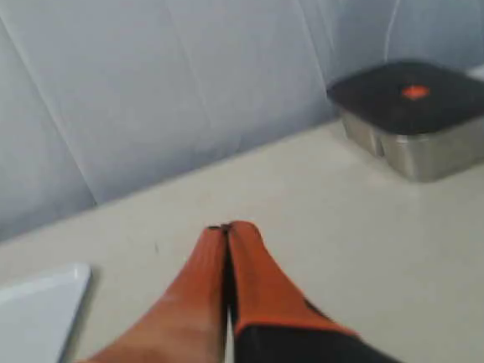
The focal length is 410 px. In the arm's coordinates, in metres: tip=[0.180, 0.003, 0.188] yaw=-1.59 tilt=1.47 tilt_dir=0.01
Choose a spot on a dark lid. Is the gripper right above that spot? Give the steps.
Dark lid: at (416, 116)
Spot straight below the gripper: below the image
Offset right in the image ≈ 0.192 m
Offset up in the image ≈ 0.362 m
Image right, in the arm's axes = (cos(yaw), sin(yaw)) = (cos(-1.59), sin(-1.59)) = (-0.019, -1.000)
Image up, in the arm's axes = (-sin(yaw), cos(yaw)) = (1.000, -0.019)
Move = offset right × image right + offset up × image up = 0.192 × (-0.019, -1.000) + 0.362 × (1.000, -0.019) = (0.358, -0.199) m
New position = tip + move = (0.180, 0.003) + (0.358, -0.199) = (0.538, -0.196) m
Length of the move = √(0.358² + (-0.199)²) = 0.410 m
Lined up (within 0.02 m)? 0.410 ≥ 0.02, so no
